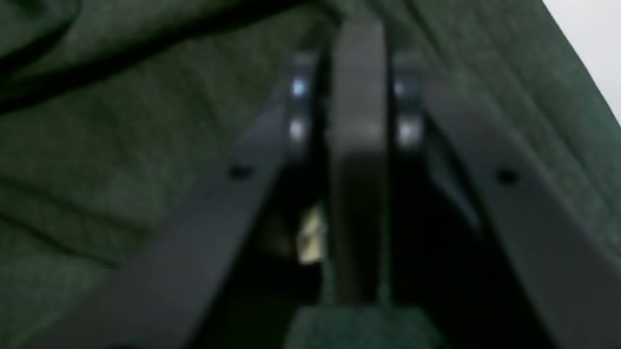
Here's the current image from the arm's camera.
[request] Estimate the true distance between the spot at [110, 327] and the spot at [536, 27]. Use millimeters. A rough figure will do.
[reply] 135
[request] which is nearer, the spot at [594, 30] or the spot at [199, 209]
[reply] spot at [199, 209]
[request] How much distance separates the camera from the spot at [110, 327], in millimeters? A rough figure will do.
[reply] 64
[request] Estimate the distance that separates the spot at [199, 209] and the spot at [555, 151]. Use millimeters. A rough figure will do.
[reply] 115
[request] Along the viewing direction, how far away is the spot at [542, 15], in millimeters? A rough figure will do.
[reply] 160
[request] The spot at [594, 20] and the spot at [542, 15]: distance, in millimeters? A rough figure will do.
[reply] 15
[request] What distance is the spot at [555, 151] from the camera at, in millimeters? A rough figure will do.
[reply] 164
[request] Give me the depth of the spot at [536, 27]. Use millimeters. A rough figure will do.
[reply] 161
